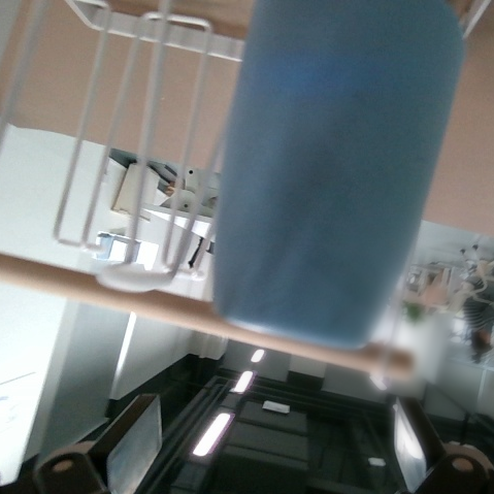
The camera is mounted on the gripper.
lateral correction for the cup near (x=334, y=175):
right
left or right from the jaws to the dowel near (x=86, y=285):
left
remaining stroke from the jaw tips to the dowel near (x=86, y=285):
0.017 m
